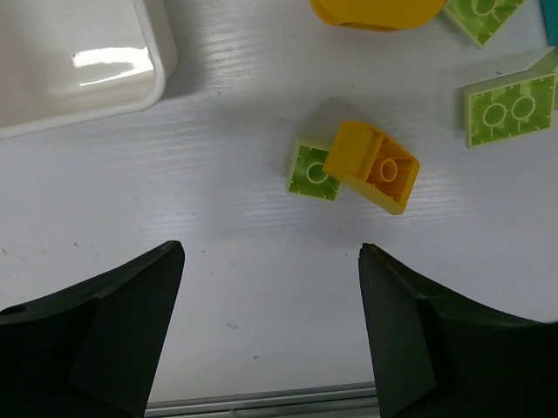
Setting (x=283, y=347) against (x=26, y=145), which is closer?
(x=26, y=145)

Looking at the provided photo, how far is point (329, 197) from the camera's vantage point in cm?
20.8

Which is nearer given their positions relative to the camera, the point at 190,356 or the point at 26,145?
the point at 26,145

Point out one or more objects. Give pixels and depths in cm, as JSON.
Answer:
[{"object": "orange lego", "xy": [374, 166], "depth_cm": 19.3}, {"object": "small lime lego", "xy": [314, 171], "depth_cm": 20.4}]

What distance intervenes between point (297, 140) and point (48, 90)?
0.14 metres

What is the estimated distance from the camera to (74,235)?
23.7 centimetres

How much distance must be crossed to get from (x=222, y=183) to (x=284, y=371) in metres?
0.18

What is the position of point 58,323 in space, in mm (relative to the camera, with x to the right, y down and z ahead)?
(-46, 23, 70)

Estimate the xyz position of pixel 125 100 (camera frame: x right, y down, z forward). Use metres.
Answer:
(-0.070, -0.051, 0.155)

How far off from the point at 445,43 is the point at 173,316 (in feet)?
0.87

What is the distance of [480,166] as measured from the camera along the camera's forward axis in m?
0.23

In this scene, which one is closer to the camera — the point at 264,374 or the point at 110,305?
the point at 110,305

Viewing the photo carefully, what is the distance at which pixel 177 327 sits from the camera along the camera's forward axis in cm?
27.6

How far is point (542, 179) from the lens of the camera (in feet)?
0.76

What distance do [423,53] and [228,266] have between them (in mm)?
186

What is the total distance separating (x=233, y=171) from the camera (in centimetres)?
22.2

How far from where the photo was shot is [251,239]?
24.3 cm

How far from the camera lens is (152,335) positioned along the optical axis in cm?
11.8
